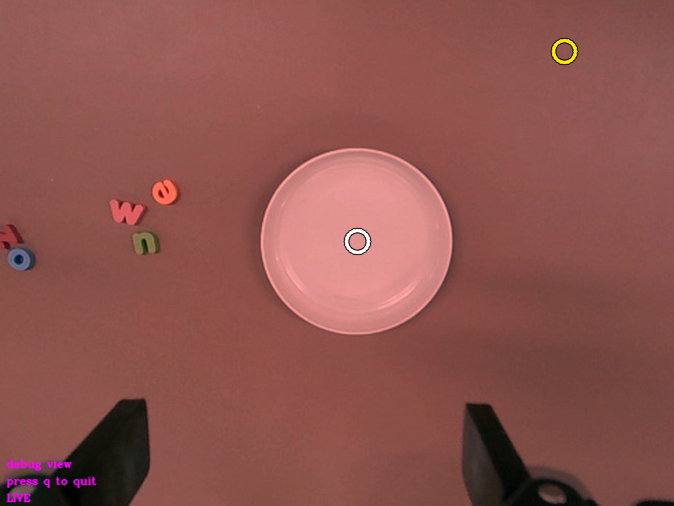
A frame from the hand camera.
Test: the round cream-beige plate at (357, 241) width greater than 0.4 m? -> Nope.
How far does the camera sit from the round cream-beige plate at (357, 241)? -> 0.575 m.
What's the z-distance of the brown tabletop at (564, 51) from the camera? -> 0.541 m.
